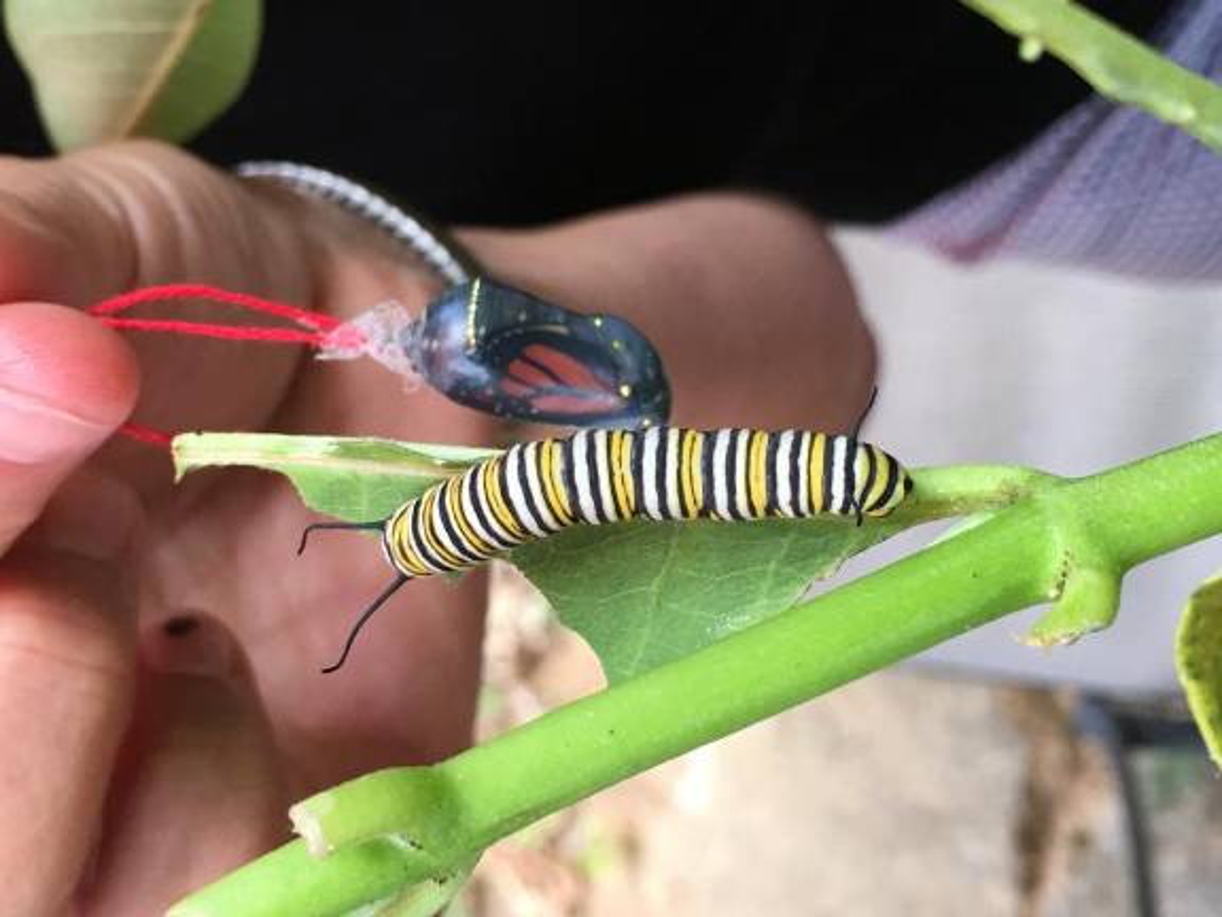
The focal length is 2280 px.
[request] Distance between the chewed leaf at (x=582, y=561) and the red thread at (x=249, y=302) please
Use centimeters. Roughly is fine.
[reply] 4 centimeters.
